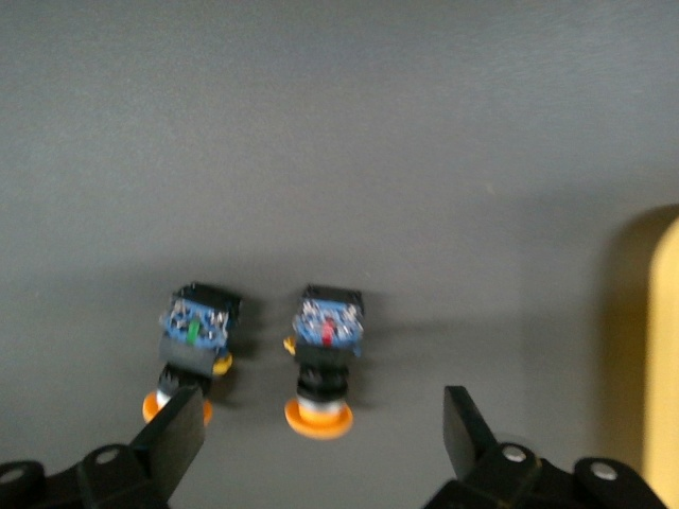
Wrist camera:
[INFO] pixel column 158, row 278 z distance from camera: 0.246 metres.
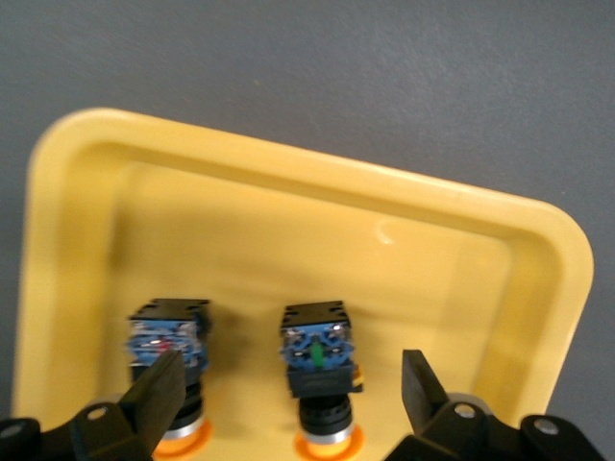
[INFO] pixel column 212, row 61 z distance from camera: 0.188 metres.
